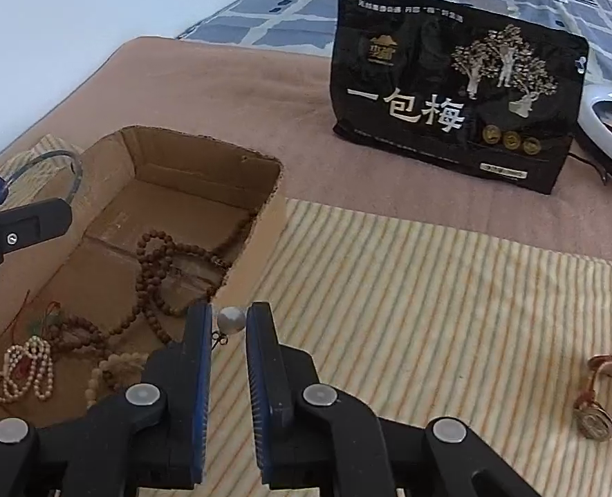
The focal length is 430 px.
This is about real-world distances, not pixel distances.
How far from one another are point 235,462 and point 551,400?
0.207m

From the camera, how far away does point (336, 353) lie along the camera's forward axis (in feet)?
0.898

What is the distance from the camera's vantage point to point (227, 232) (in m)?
0.335

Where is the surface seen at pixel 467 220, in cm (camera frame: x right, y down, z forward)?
(14.0, -2.1, 34.7)

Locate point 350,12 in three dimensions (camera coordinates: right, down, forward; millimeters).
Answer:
(49, -210, 344)

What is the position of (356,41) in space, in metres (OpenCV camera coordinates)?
(0.053, -0.186, 0.357)

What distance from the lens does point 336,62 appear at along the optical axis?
371mm

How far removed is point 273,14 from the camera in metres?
0.722

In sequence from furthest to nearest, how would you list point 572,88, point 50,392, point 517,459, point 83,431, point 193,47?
1. point 193,47
2. point 572,88
3. point 50,392
4. point 517,459
5. point 83,431

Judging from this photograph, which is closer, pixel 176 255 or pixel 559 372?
pixel 559 372

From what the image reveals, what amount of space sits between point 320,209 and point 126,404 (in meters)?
0.297

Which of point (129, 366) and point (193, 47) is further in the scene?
point (193, 47)

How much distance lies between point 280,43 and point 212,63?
127 millimetres

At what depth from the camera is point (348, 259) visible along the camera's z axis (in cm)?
32.3

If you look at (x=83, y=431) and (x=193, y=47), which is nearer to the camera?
(x=83, y=431)

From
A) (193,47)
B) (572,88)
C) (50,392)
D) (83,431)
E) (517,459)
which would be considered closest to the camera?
(83,431)

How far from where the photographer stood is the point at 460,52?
0.328 meters

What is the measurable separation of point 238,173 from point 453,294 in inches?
7.42

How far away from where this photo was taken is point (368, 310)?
0.294 m

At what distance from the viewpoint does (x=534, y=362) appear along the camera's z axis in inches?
10.19

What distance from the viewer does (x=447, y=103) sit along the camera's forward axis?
0.354 m

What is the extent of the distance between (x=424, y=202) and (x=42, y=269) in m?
0.328

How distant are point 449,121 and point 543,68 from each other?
103mm
